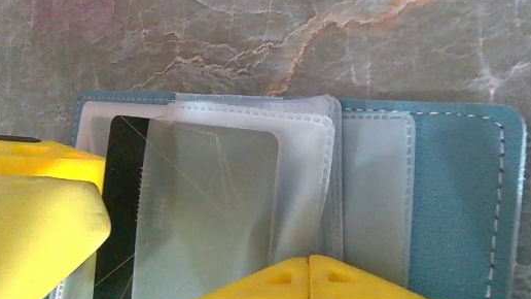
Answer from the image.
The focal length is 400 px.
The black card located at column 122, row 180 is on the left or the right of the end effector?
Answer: Left
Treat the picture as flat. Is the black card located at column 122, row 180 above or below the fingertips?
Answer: Above
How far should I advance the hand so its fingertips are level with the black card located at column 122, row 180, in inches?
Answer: 1.0 in
